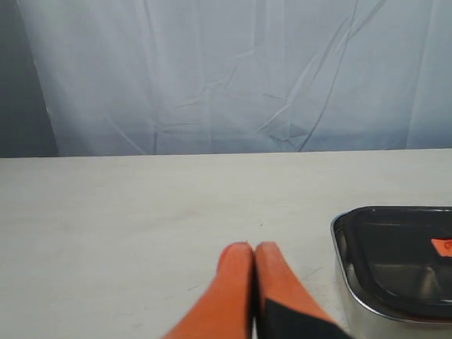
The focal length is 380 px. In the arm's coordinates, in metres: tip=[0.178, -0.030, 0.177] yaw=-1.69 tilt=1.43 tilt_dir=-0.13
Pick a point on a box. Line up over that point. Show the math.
Box: pixel (375, 329)
Where the gripper would land: below the picture
Error right in the picture ≈ 0.109 m
Error up in the picture ≈ 0.120 m
Picture right, in the arm's axes = (cos(yaw), sin(yaw)) = (cos(-1.69), sin(-1.69)) = (-0.119, -0.993)
Picture up, in the arm's axes = (-sin(yaw), cos(yaw)) = (0.993, -0.119)
Move = error right × picture right + error up × picture up = 0.109 × (-0.119, -0.993) + 0.120 × (0.993, -0.119) = (0.106, -0.123) m
Goal = tip + move = (0.178, -0.030) + (0.106, -0.123) = (0.284, -0.153) m
Distance to move = √(0.106² + (-0.123)²) = 0.162 m
Lined up already (within 0.02 m)? 0.162 ≥ 0.02, so no
